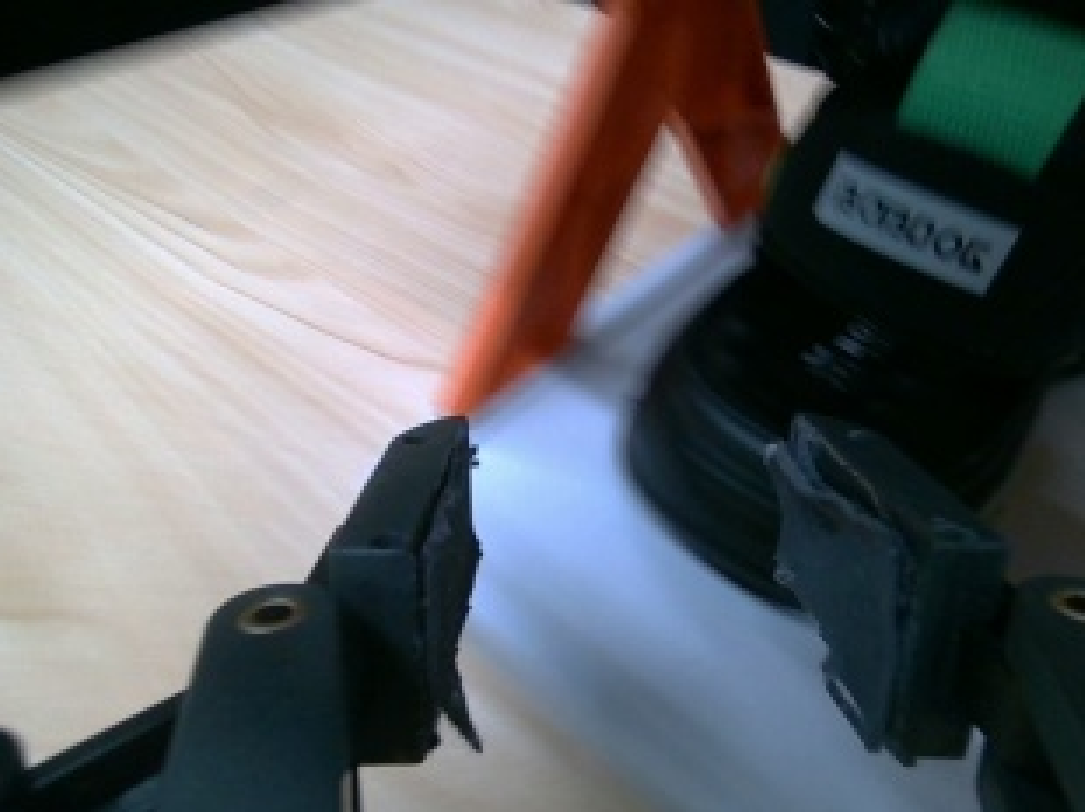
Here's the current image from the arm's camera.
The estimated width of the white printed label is 1 cm.
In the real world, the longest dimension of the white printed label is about 3 cm.
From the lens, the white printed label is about 11 cm away.
